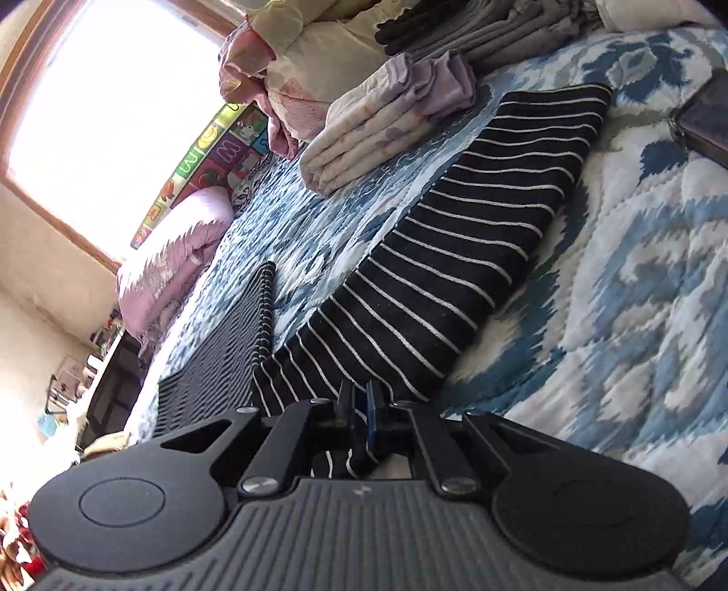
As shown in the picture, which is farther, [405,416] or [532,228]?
[532,228]

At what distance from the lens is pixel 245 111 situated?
139.6 centimetres

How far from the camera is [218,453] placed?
64 millimetres

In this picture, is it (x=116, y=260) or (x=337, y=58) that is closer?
(x=337, y=58)

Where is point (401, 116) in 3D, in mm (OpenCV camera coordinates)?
(39, -176, 276)

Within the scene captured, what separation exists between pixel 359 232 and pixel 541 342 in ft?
0.71

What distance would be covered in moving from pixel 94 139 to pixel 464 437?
2.21m

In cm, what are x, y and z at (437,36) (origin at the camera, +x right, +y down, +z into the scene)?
(8.3, -29.1, 27.1)

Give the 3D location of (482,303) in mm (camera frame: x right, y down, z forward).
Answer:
(51, -2, 133)

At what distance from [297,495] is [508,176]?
17.4 cm

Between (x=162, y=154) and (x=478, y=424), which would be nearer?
(x=478, y=424)

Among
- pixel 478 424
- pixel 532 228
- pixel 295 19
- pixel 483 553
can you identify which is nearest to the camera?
pixel 483 553

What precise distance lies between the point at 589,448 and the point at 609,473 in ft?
0.09

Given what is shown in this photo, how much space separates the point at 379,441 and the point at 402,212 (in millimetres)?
195

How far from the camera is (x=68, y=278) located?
1.62 metres

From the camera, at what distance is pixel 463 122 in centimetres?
24.5

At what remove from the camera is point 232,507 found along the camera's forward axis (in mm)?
50

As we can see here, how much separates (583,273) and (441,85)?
0.803ft

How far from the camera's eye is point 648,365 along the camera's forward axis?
68 mm

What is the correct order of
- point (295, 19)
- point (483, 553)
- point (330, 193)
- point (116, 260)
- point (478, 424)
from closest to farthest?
1. point (483, 553)
2. point (478, 424)
3. point (330, 193)
4. point (295, 19)
5. point (116, 260)

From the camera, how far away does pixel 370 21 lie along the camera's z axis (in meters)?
0.51

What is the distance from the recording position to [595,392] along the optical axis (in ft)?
0.26

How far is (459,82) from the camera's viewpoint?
24.7 centimetres
